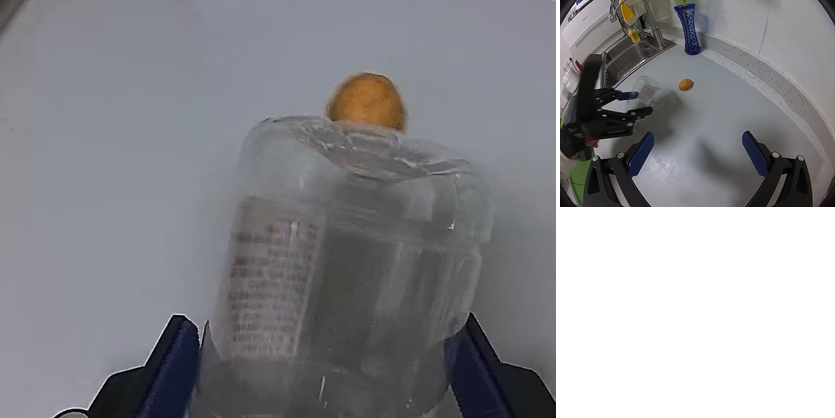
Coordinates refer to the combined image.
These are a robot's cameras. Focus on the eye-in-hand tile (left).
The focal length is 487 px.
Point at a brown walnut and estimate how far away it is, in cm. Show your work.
Location: (367, 102)
Endpoints: (333, 94), (404, 104)
Apparent span = √((404 − 333)² + (104 − 94)²) = 72 px
True span ≈ 2.9 cm
Distance = focal length × true span ÷ apparent span = 487 × 2.9 ÷ 72 = 19.6 cm
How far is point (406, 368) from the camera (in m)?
0.099
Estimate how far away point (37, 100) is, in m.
0.201
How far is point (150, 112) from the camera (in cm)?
20.0
